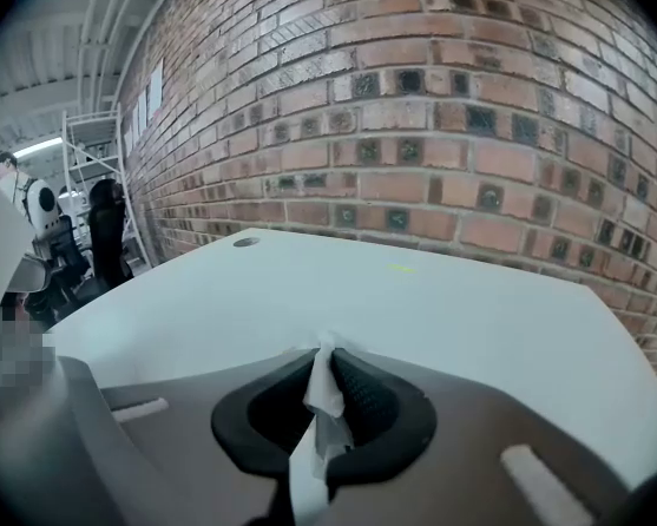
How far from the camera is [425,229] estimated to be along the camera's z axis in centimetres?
29.1

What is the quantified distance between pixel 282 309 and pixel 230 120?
1.704ft

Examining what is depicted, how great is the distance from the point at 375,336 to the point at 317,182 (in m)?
0.312

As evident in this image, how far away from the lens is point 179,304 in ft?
0.569

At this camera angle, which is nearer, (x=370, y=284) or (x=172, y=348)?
(x=172, y=348)

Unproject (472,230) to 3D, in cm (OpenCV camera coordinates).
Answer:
(24.5, -5.5, 25.2)

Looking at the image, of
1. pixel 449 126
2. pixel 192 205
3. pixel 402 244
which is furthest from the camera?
pixel 192 205

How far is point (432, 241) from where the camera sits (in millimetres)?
293

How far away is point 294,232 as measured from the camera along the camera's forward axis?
1.332 feet

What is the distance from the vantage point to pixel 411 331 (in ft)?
0.463

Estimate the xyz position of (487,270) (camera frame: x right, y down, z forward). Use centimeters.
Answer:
(25.1, 1.2, 22.5)

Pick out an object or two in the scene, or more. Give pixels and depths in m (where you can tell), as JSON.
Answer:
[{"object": "brick wall", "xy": [445, 119], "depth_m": 0.202}, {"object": "crumpled tissue", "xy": [323, 403]}]

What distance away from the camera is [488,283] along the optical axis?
19.6cm

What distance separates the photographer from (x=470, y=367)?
0.334 feet

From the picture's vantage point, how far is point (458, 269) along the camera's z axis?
0.233 m

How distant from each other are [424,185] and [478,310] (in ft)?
0.689

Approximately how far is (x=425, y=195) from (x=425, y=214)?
0.107 ft

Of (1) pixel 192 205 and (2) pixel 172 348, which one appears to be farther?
(1) pixel 192 205
